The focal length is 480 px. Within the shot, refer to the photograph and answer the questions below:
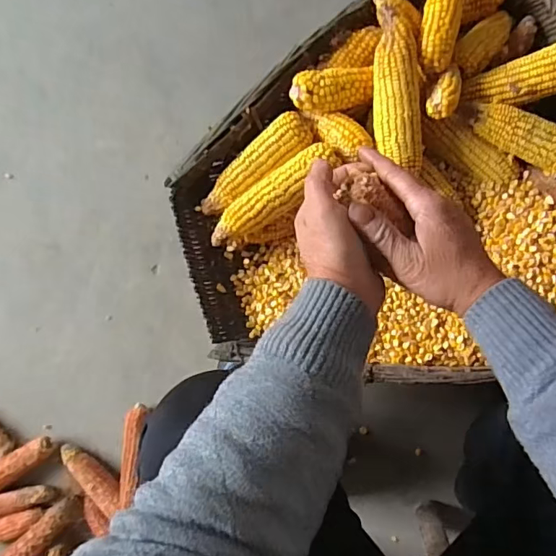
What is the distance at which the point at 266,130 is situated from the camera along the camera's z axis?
2.158ft

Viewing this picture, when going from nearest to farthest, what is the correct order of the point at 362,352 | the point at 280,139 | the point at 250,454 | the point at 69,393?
the point at 250,454, the point at 362,352, the point at 280,139, the point at 69,393

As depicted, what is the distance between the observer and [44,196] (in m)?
0.825

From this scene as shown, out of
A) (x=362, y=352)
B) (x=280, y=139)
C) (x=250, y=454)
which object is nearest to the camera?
(x=250, y=454)

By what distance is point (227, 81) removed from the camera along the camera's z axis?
81.0 cm

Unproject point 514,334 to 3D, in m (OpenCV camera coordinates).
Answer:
(0.146, 0.035, 0.283)

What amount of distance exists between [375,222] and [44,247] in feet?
2.159

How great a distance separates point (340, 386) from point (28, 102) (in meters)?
0.778

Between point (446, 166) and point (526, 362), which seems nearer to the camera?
point (526, 362)

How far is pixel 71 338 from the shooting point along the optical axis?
794 millimetres

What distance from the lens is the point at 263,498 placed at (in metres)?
0.271

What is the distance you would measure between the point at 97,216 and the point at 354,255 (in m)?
0.593

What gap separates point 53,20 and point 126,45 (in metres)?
0.133

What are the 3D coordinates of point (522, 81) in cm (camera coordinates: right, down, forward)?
(30.5, -24.4, 58.3)

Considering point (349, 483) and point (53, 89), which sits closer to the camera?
point (349, 483)

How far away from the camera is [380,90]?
0.598m

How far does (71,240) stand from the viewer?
811 mm

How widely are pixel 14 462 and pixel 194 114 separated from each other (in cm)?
59.5

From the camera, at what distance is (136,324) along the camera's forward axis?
30.93 inches

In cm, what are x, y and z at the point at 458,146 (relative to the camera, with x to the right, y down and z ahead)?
(23.8, -17.2, 62.1)

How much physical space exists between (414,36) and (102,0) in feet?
1.767

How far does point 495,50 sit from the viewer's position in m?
0.620

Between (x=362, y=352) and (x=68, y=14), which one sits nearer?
(x=362, y=352)
